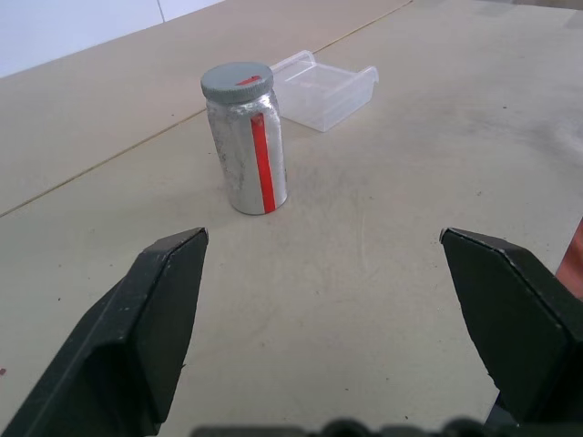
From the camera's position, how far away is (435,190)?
0.301 meters

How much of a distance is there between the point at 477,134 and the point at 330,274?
0.226 meters

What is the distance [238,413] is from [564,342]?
0.169m

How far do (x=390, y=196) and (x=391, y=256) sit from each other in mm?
65

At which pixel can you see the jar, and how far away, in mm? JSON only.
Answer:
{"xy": [248, 151], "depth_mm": 259}

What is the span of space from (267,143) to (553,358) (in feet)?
0.737

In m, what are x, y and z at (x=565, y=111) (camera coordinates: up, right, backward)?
(0.110, 0.282, -0.371)

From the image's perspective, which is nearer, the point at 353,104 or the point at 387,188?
the point at 387,188

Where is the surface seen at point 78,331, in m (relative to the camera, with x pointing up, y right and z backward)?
(-0.020, -0.037, -0.061)

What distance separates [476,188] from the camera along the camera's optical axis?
299 millimetres

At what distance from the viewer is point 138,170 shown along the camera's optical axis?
14.38 inches

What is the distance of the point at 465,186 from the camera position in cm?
30.2

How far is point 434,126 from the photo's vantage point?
0.373 meters

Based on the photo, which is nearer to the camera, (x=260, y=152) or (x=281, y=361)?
(x=281, y=361)

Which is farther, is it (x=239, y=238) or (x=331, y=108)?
(x=331, y=108)

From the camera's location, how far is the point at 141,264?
73 mm

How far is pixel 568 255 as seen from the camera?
0.245 m

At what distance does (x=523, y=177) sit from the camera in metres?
0.303
